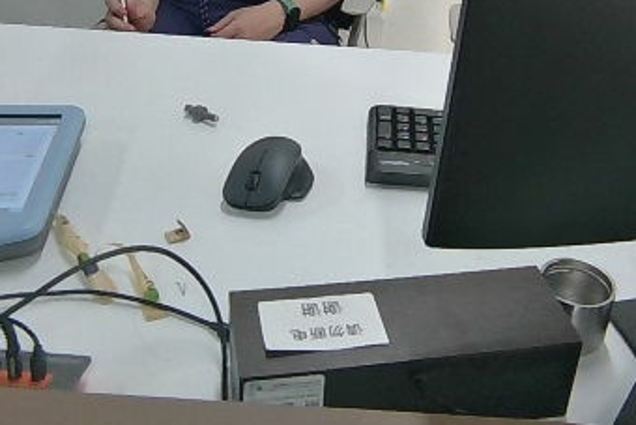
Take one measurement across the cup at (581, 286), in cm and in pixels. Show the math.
Real size: about 6.2 cm
Opposite edges: (567, 258), (605, 332)
Size in the image = sqrt((605 - 567)^2 + (332 - 258)^2) = 83 px
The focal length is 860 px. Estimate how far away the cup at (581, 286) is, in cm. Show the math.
Depth = focal length * real size / size in the image = 860 * 6.2 / 83 = 64.2 cm
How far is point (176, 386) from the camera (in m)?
0.60
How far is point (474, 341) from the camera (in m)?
0.56
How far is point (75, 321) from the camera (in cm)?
65.0
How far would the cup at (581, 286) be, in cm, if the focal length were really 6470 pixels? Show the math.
Depth = focal length * real size / size in the image = 6470 * 6.2 / 83 = 483.3 cm
